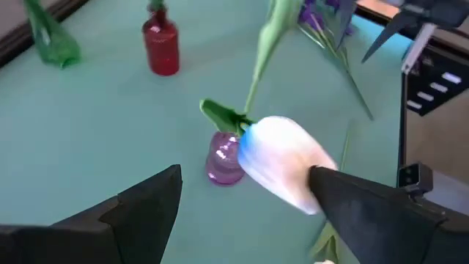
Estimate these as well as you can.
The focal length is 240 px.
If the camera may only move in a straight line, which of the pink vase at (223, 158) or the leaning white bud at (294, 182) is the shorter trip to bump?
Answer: The leaning white bud.
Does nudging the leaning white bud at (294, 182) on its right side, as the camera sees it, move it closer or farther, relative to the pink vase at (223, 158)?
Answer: Closer.
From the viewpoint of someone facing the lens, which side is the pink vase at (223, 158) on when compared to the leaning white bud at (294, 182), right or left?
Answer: Right.
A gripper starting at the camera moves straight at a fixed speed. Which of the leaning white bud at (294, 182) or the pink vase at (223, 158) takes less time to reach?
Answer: The leaning white bud.
